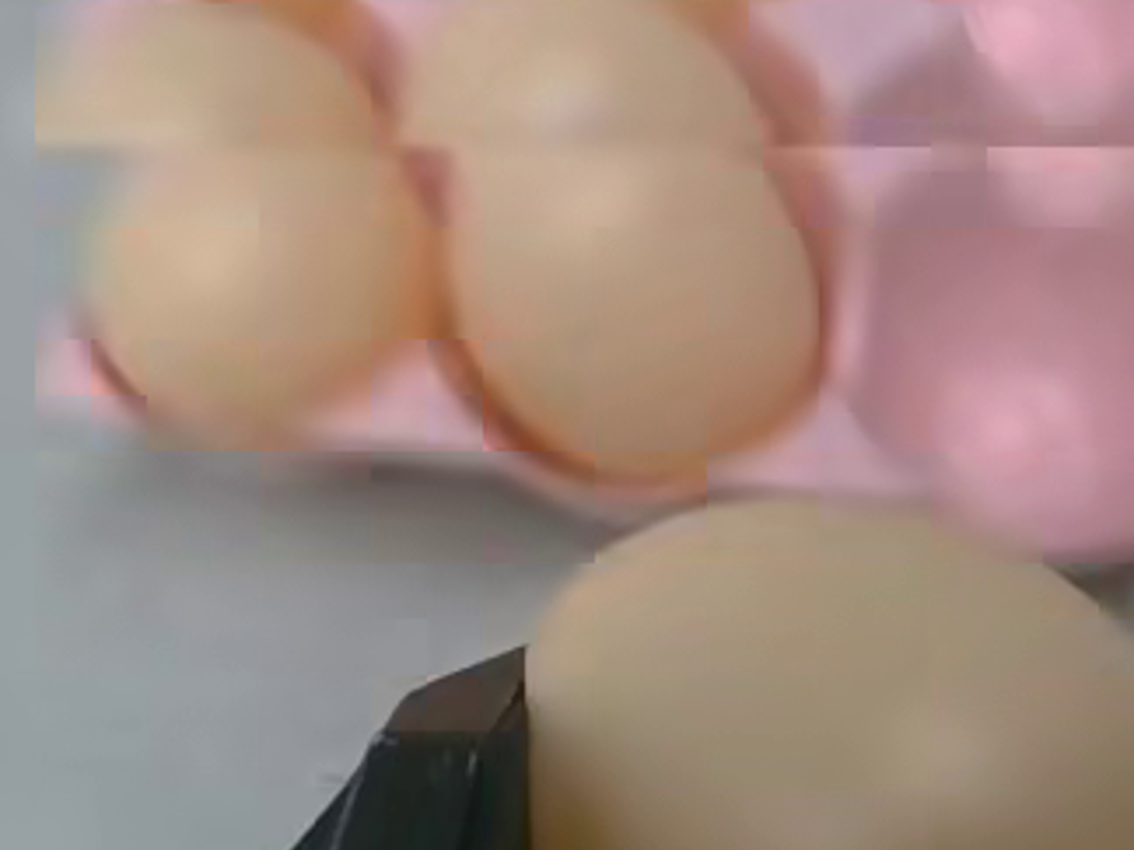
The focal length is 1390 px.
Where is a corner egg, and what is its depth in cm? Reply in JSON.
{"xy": [631, 285], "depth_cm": 13.6}
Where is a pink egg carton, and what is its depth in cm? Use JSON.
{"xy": [1030, 92], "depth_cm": 17.3}
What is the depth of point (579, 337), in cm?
13.7
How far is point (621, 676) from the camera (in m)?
0.087
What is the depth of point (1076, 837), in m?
0.080
